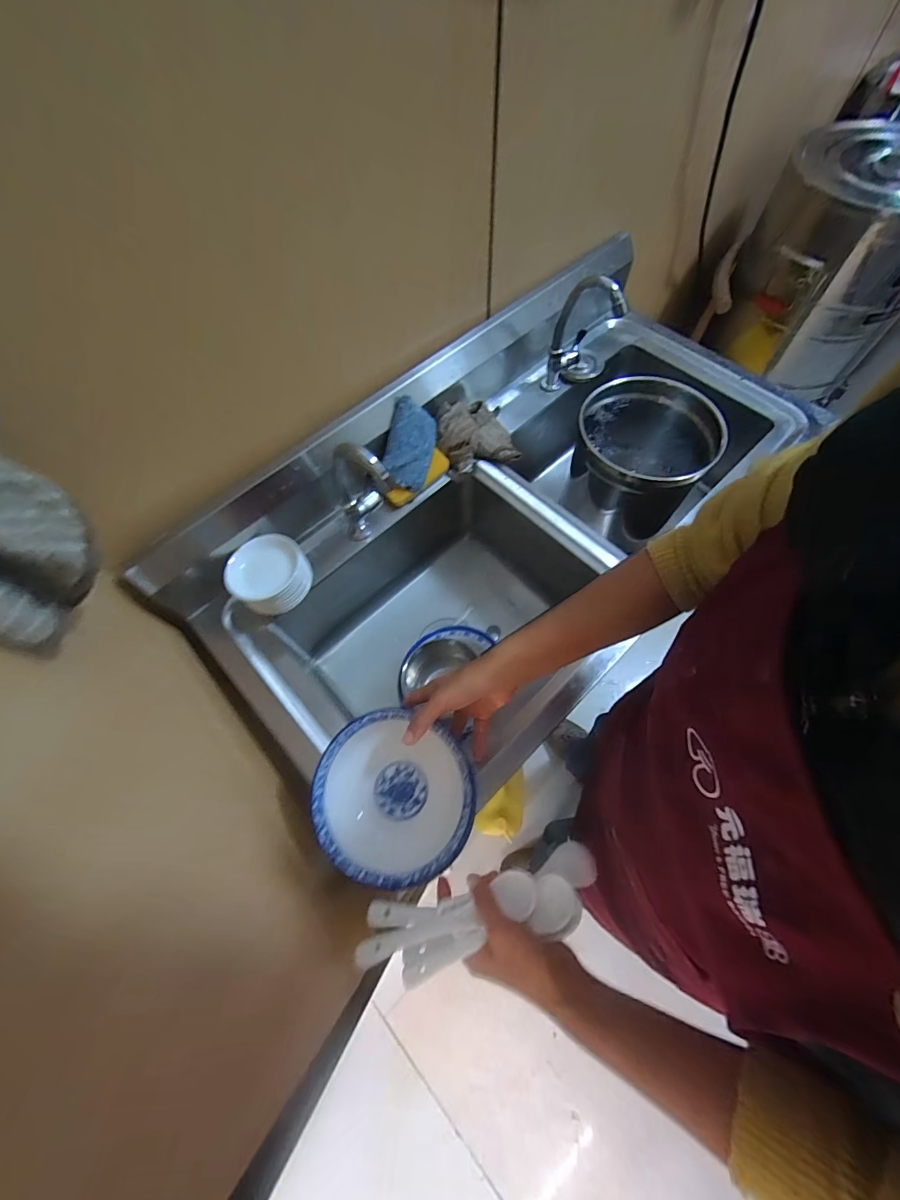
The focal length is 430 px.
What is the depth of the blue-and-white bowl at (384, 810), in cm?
44.8
